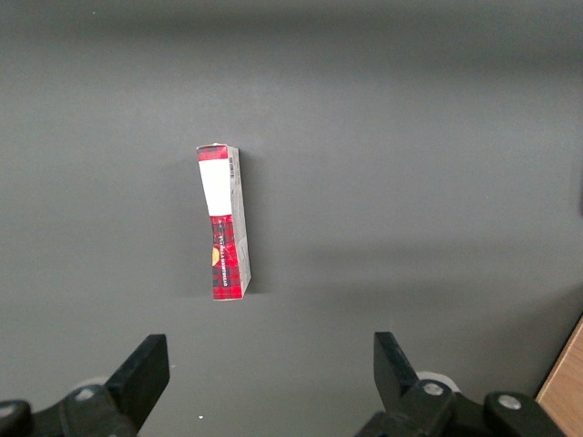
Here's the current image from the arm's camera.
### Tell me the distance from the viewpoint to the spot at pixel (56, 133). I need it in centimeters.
50.9 centimeters.

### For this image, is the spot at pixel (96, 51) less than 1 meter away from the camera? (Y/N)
Y.

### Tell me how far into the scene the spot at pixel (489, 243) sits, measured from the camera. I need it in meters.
0.543 meters.

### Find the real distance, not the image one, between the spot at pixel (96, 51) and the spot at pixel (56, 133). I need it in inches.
5.1 inches.

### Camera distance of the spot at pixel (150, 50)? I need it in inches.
19.2 inches.

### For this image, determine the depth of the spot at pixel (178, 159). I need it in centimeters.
51.7 centimeters.

